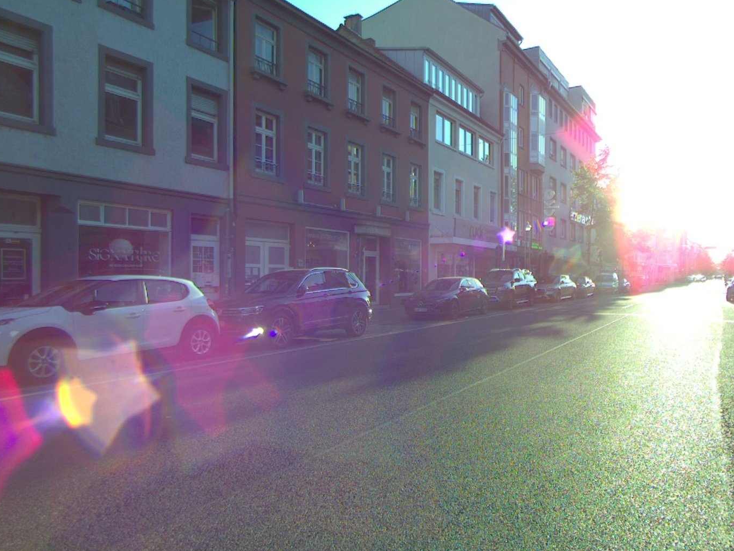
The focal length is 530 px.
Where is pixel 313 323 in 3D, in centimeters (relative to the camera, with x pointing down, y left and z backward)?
(103, 117, -1198)

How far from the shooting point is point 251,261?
16986 millimetres

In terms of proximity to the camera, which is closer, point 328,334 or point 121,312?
point 121,312

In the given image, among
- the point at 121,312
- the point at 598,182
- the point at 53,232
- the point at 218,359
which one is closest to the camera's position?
the point at 121,312

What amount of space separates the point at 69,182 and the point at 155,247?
9.55 feet

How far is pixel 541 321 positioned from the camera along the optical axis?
15118 mm

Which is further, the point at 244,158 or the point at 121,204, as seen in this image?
the point at 244,158

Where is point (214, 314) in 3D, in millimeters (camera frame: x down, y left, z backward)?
(696, 2847, -10213)

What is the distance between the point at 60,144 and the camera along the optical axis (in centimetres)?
1209

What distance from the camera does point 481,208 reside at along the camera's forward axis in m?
31.3

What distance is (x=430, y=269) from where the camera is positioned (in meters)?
26.1

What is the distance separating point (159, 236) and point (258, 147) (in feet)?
14.3

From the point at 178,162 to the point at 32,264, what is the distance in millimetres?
4199

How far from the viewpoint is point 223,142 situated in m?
15.6

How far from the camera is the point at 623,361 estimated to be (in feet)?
28.3

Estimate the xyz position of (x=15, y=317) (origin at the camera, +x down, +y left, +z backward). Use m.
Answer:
(0.54, 4.71, -7.52)

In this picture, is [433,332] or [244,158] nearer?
[433,332]

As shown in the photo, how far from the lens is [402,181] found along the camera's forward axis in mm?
23865

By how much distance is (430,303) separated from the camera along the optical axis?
59.3ft

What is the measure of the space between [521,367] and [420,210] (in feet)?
58.8

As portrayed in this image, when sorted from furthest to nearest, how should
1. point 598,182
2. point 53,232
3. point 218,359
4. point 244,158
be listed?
point 598,182 > point 244,158 > point 53,232 > point 218,359

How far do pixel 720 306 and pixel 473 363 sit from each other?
19414 mm

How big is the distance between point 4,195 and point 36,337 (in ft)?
19.0
